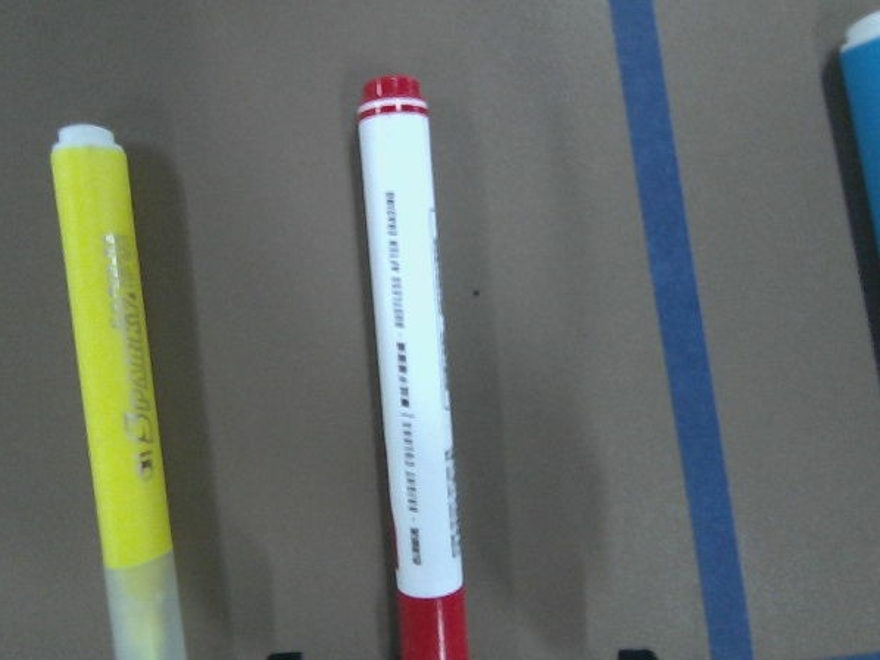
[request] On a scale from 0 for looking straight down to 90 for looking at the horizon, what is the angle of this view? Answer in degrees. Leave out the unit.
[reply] 3
